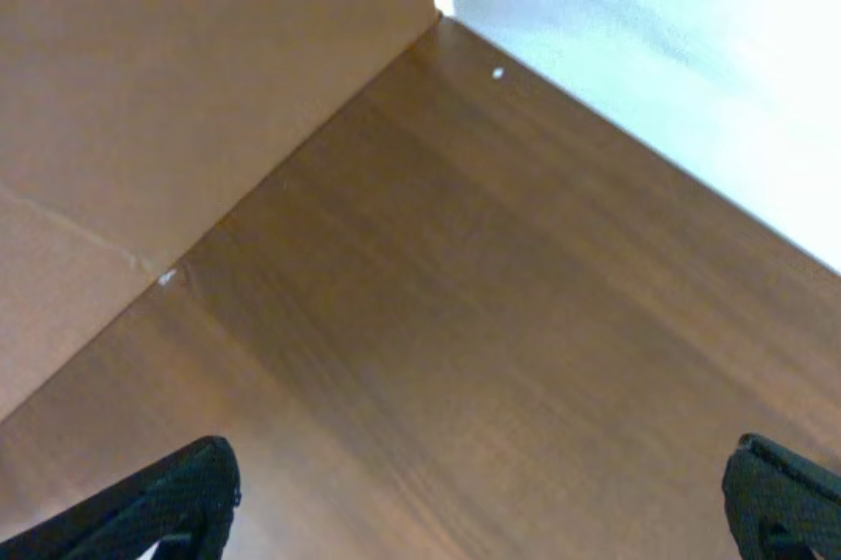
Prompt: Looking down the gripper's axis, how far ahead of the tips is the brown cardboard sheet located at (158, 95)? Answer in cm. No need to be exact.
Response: 34 centimetres

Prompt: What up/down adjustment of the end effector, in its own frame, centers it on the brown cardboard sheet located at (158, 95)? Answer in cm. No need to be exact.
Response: up: 3 centimetres

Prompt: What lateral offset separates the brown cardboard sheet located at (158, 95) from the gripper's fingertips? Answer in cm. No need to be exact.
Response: left: 26 centimetres

